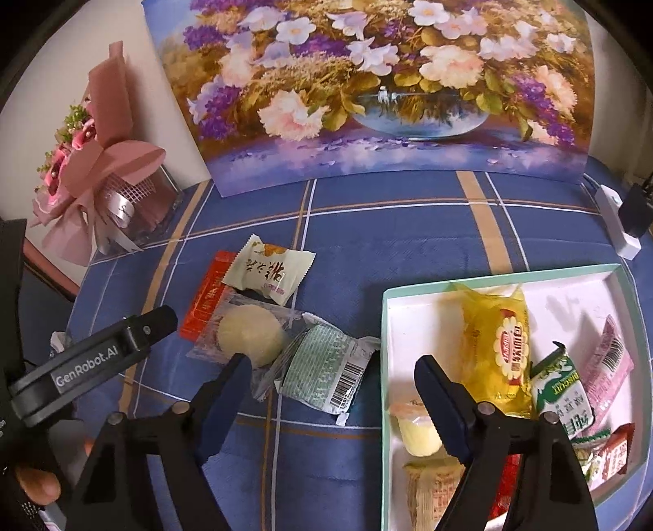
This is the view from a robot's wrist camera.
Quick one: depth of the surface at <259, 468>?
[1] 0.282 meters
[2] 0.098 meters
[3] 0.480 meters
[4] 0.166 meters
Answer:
[4]
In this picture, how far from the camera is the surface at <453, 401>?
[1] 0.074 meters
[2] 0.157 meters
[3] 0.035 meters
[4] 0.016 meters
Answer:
[1]
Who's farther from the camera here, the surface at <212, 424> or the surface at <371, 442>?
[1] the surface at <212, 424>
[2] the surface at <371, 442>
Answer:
[2]
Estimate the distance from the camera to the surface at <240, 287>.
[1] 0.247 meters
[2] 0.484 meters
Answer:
[1]
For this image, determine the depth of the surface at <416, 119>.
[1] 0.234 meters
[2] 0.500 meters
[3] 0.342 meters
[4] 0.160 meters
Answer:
[1]
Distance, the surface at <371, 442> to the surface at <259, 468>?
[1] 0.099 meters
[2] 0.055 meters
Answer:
[1]
